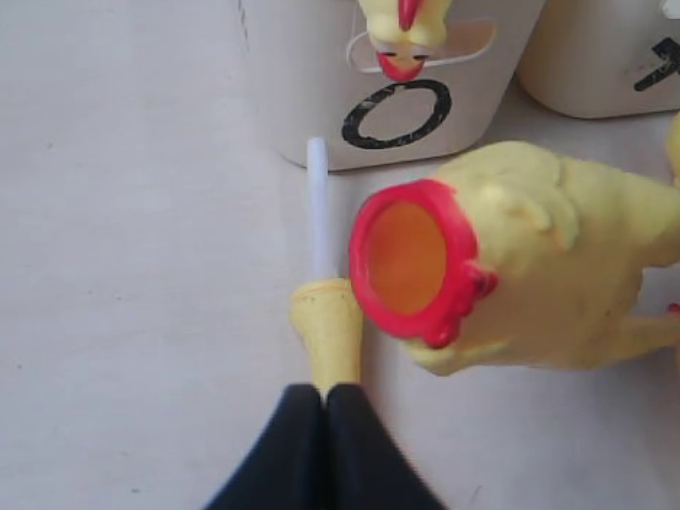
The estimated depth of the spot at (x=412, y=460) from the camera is 35.7 cm.
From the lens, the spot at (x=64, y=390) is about 36.2 cm away.
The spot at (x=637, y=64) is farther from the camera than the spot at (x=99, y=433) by 9.2 cm.
